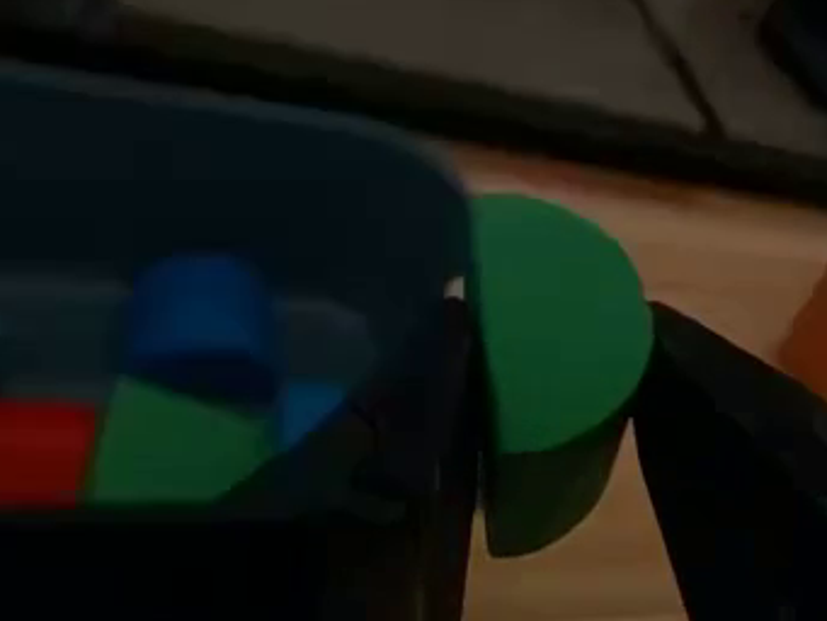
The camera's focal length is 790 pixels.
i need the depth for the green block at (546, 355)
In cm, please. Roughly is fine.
9
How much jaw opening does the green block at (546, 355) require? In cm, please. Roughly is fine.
2
